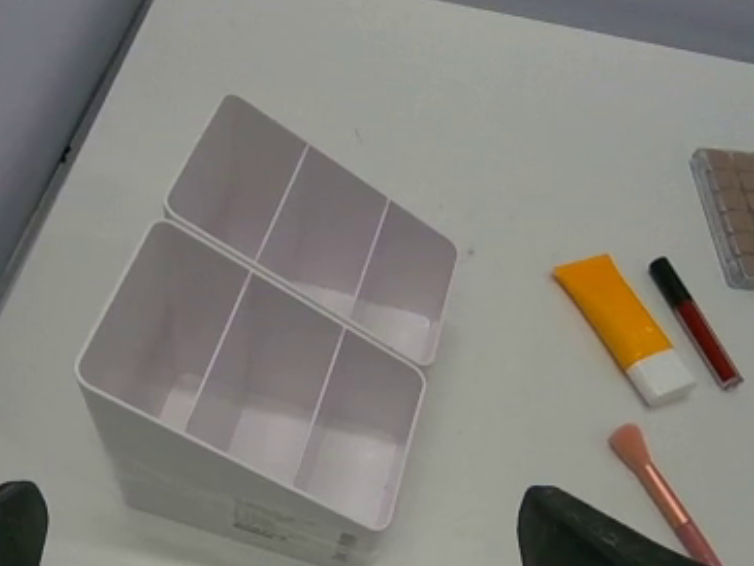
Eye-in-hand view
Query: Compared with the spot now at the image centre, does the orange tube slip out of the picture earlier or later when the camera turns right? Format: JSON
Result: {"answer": "later"}
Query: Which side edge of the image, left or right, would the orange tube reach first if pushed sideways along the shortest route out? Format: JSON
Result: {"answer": "right"}
